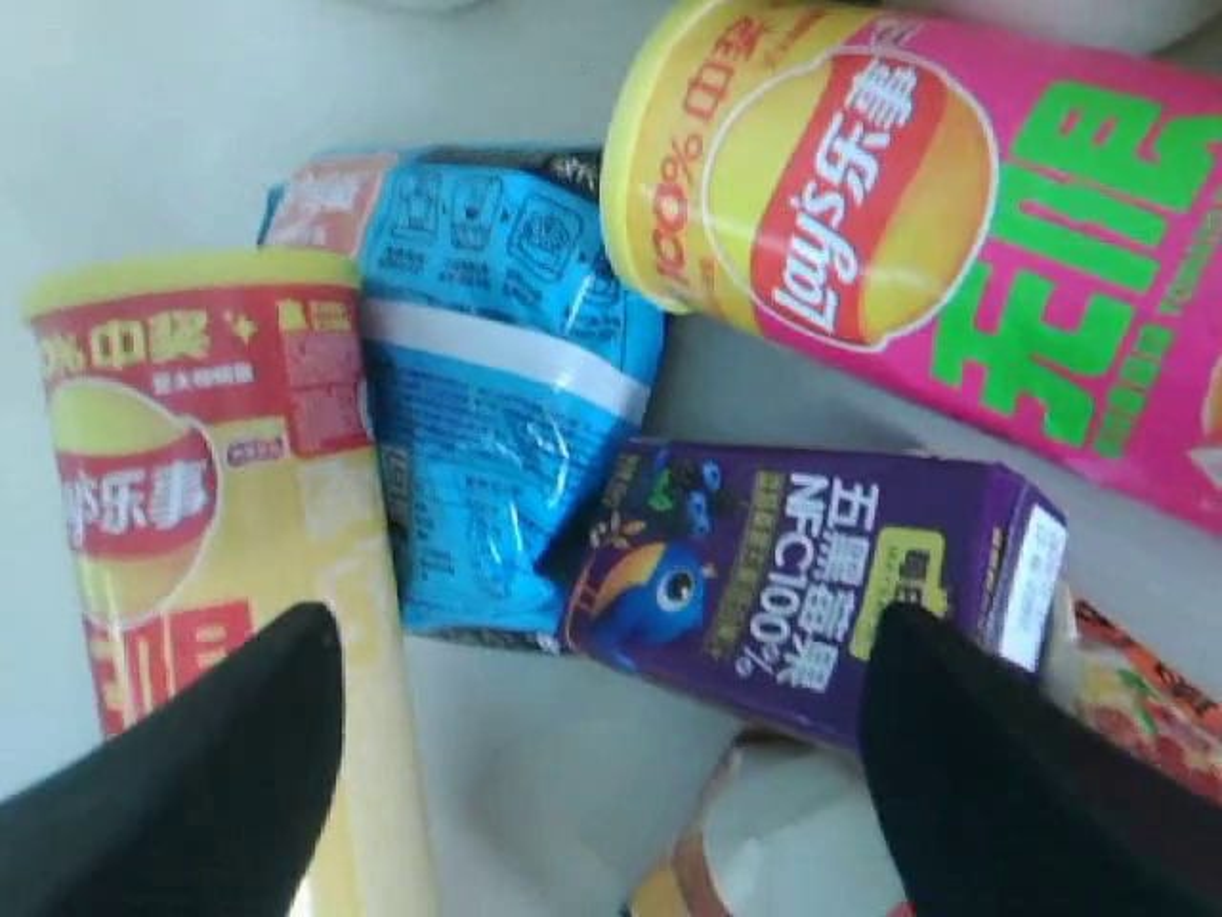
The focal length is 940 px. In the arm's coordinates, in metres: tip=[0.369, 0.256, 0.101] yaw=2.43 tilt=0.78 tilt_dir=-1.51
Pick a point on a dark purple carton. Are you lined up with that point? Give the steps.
Dark purple carton: at (821, 575)
Spot straight below the gripper: (760, 650)
Offset right in the image ≈ 0.012 m
Offset up in the image ≈ 0.013 m
Image right, in the arm's axes = (cos(yaw), sin(yaw)) = (cos(2.43), sin(2.43)) = (-0.757, 0.653)
Image up, in the arm's axes = (-sin(yaw), cos(yaw)) = (-0.653, -0.757)
Move = offset right × image right + offset up × image up = 0.012 × (-0.757, 0.653) + 0.013 × (-0.653, -0.757) = (-0.018, -0.002) m
Target = tip + move = (0.369, 0.256) + (-0.018, -0.002) = (0.351, 0.254) m
Length of the move = √((-0.018)² + (-0.002)²) = 0.018 m
Lined up (within 0.02 m)? 0.018 < 0.02, so yes
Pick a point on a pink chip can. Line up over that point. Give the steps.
Pink chip can: at (993, 251)
Spot straight below the gripper: (760, 650)
Offset right in the image ≈ 0.043 m
Offset up in the image ≈ 0.059 m
Image right, in the arm's axes = (cos(yaw), sin(yaw)) = (cos(2.43), sin(2.43)) = (-0.757, 0.653)
Image up, in the arm's axes = (-sin(yaw), cos(yaw)) = (-0.653, -0.757)
Move = offset right × image right + offset up × image up = 0.043 × (-0.757, 0.653) + 0.059 × (-0.653, -0.757) = (-0.071, -0.017) m
Target = tip + move = (0.369, 0.256) + (-0.071, -0.017) = (0.298, 0.239) m
Length of the move = √((-0.071)² + (-0.017)²) = 0.073 m
Already lined up (within 0.02 m)? 0.073 ≥ 0.02, so no
